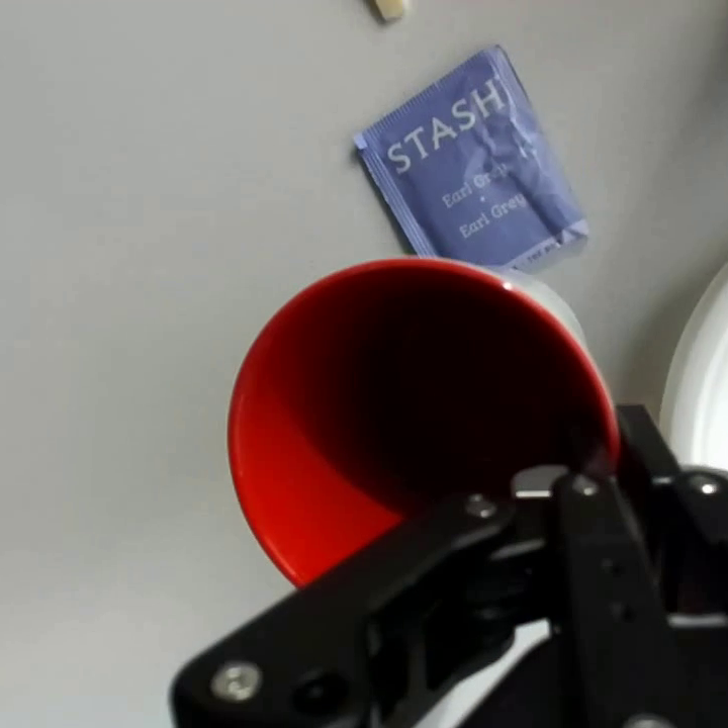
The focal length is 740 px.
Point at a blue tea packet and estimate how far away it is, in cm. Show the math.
Pixel: (460, 163)
Edge pixels: (425, 89), (513, 266)
Size in the image = √((513 - 425)² + (266 - 89)²) = 198 px
Physical size ≈ 7.2 cm
Distance = focal length · physical size / size in the image = 740 · 7.2 / 198 = 26.9 cm
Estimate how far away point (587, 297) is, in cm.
28.0
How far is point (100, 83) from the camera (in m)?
0.293
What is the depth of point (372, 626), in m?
0.094
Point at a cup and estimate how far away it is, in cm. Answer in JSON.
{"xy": [420, 387], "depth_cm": 23.6}
